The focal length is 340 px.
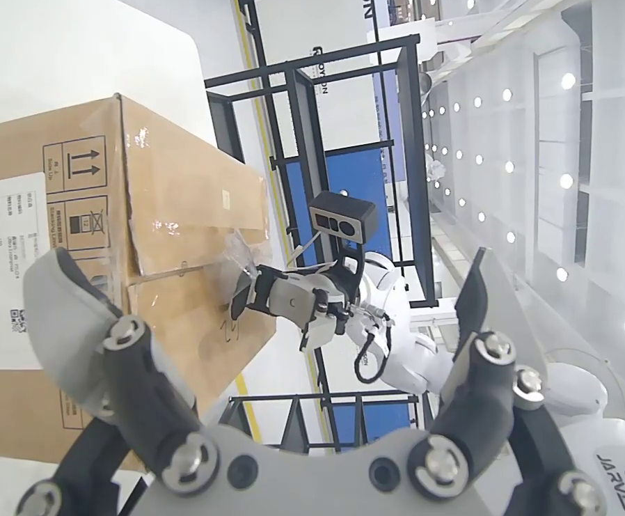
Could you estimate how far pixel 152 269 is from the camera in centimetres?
21.7

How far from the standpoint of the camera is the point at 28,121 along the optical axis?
20.3cm

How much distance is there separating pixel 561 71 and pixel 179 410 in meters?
6.263

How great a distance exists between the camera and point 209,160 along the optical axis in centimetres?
30.6

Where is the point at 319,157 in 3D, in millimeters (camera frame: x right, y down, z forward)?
(28, -394, 1282)

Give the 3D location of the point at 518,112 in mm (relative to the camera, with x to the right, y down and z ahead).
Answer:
(3499, -2464, 5378)

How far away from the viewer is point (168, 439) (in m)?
0.065

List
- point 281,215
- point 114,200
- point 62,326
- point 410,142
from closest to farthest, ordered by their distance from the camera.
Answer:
point 62,326 → point 114,200 → point 410,142 → point 281,215

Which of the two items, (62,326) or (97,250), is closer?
(62,326)

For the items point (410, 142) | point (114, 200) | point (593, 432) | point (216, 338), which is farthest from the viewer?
point (410, 142)

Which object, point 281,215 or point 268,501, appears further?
point 281,215

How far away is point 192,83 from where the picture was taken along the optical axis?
0.607 meters

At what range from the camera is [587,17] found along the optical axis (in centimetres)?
393.4

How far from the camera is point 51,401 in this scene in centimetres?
20.8

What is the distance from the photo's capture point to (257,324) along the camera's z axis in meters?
0.420

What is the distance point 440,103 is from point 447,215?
97.89 inches

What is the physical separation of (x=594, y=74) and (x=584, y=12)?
825mm

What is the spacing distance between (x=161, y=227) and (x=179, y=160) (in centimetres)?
6.2

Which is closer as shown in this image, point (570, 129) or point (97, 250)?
point (97, 250)

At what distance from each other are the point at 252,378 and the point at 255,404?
6.50 inches

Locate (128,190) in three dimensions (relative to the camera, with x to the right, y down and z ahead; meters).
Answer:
(-0.112, -0.041, 0.198)

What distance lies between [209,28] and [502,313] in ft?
8.512

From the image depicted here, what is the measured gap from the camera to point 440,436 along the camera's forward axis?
0.201 ft
